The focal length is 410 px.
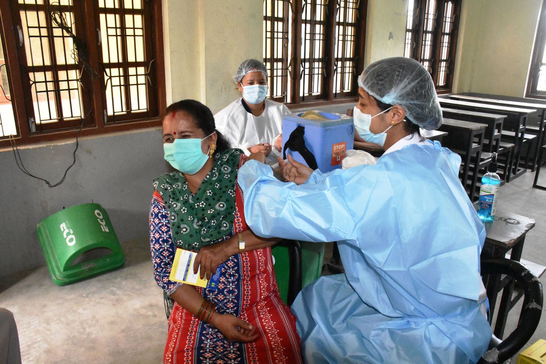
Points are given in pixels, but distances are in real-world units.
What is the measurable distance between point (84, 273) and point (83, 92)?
138 centimetres

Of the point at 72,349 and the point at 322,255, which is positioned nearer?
the point at 322,255

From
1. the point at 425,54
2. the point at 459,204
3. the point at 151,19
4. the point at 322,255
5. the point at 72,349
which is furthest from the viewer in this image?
the point at 425,54

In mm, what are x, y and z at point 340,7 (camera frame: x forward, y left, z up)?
(5109, -850, 2187)

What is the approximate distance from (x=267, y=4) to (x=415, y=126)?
346 cm

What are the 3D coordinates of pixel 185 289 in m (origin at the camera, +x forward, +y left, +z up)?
(1.56, 0.33, -0.41)

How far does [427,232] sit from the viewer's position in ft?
4.00

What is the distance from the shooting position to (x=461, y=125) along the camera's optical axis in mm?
4492

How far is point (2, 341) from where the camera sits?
4.24ft

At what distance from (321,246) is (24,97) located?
2.41 m

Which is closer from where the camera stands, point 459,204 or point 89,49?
point 459,204

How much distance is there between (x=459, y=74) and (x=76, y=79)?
665cm

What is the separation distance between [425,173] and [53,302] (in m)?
2.50

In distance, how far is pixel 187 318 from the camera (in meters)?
1.56

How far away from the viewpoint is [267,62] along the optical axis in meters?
4.58

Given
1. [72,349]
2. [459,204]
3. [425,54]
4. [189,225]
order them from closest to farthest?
[459,204] → [189,225] → [72,349] → [425,54]

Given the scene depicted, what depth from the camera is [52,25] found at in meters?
2.92

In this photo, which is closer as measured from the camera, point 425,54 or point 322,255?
point 322,255

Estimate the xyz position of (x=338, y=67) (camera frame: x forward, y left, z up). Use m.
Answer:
(5.39, -0.87, 1.51)

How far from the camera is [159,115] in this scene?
3609mm

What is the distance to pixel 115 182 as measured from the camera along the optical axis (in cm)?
332

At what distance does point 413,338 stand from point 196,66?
119 inches

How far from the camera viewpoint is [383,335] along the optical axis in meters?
1.33
